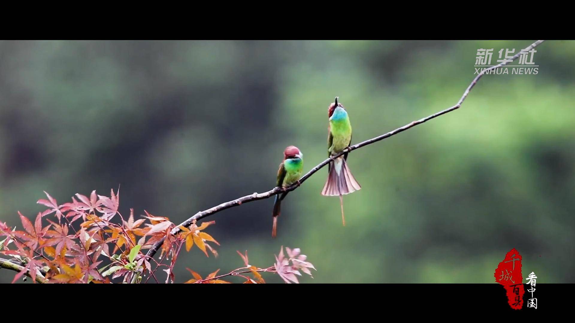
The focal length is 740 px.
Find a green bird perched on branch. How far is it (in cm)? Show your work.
Location: (336, 146)
Opposite edges: (336, 97), (343, 225)
Span in pixels = sqrt((343 - 336)**2 + (225 - 97)**2) = 128 px
Real span ~ 30.5 cm
Depth = focal length * real span / span in pixels = 740 * 30.5 / 128 = 176.3 cm
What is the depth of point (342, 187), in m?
1.608
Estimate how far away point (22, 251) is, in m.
1.185
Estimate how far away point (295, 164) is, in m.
1.639
